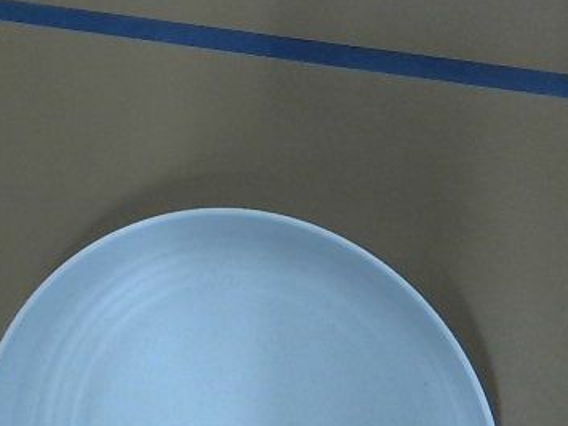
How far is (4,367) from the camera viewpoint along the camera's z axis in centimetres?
33.5

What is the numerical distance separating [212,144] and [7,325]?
13.1cm

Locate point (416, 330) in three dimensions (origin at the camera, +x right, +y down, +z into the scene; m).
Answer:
(0.054, 0.047, 0.301)

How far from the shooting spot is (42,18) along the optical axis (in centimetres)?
34.5

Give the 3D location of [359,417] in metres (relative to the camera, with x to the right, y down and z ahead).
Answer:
(0.033, 0.087, 0.324)

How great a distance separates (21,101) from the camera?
35.2 centimetres

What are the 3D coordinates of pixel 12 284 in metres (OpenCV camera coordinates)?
(-0.126, 0.033, 0.363)

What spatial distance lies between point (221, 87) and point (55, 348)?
13.5 cm

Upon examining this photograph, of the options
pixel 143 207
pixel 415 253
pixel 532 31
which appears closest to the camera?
pixel 532 31

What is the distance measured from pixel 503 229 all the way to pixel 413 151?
5.1cm

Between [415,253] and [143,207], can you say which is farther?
[143,207]

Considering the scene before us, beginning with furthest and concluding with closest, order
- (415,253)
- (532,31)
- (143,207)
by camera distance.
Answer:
1. (143,207)
2. (415,253)
3. (532,31)

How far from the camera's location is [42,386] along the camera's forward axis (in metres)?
0.34

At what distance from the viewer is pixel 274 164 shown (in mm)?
330

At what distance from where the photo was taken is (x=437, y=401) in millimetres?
308

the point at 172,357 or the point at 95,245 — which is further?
the point at 172,357

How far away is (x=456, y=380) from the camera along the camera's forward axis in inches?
11.69

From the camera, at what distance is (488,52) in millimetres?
304

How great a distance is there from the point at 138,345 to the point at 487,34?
204 mm

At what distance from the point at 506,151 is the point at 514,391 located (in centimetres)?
10.3

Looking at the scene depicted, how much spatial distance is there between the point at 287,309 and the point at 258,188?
0.180 ft

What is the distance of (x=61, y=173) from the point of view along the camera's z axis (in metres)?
0.35

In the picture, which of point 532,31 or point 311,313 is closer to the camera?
point 532,31
